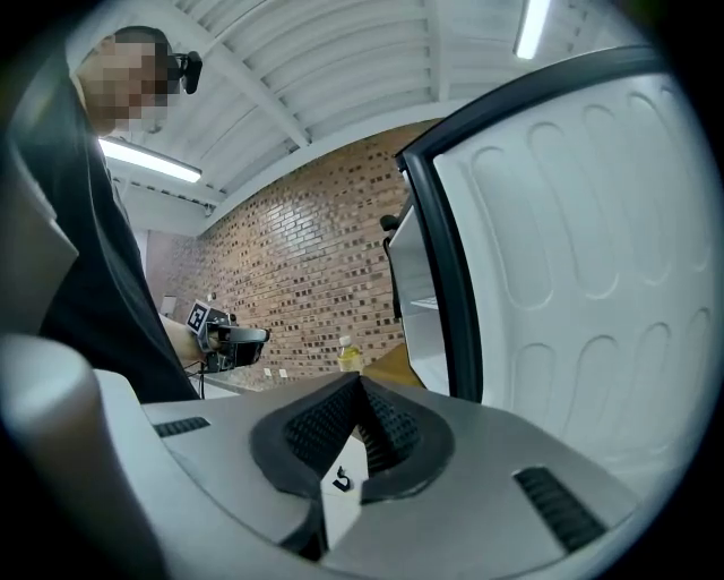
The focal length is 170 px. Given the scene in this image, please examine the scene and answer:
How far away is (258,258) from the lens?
1658 millimetres

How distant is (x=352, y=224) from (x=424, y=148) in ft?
4.233

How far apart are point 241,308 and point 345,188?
1.754m

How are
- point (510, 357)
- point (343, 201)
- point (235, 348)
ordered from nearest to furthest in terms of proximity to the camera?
point (510, 357)
point (235, 348)
point (343, 201)

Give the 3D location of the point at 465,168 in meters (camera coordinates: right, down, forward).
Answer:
(0.099, -0.111, 0.127)

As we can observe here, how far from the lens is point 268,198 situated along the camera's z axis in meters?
1.586

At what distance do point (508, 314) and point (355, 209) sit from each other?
1.415 meters

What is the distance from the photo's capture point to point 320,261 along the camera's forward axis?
1.467 meters

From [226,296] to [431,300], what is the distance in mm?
2338

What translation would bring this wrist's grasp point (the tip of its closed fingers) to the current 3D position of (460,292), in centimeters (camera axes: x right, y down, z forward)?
(10.2, -4.7, 4.1)

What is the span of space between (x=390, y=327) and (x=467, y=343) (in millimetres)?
1217

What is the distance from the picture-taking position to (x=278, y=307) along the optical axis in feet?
5.331

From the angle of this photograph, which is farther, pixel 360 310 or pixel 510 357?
pixel 360 310

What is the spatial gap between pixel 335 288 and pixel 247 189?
166.1 centimetres

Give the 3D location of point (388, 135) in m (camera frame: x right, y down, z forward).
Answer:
(0.254, -1.354, 1.230)

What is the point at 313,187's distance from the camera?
144.1 centimetres

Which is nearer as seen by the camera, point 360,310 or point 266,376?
point 360,310

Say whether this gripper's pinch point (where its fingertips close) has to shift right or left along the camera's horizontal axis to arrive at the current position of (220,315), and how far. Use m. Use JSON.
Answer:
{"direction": "left", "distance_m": 0.316}

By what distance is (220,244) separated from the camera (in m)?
1.837

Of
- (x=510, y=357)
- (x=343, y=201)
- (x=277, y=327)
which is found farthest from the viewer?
(x=277, y=327)

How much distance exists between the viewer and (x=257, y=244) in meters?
1.650

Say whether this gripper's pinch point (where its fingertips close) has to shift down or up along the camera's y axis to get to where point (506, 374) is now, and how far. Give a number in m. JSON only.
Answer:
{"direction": "down", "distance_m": 0.029}

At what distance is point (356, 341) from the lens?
1412 mm

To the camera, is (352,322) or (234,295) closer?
(352,322)

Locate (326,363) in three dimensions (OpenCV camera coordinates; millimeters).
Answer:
(-320, 726, 1512)

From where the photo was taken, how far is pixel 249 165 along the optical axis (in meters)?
1.645

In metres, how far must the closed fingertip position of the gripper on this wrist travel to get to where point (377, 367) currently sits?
0.701
